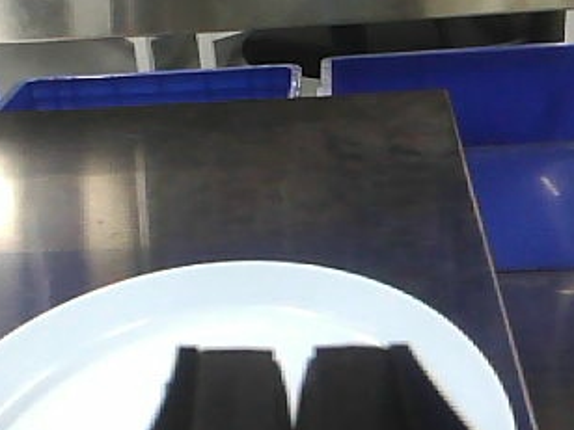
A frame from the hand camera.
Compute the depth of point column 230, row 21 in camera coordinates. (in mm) 557 millimetres from the camera.
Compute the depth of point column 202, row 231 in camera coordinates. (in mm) 429 millimetres from the camera.
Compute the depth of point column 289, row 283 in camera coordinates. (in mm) 360 millimetres from the camera.
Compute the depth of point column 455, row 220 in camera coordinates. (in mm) 417 millimetres from the camera.
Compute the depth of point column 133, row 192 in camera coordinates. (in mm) 469 millimetres from the camera.
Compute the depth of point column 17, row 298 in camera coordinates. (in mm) 388 millimetres from the camera.
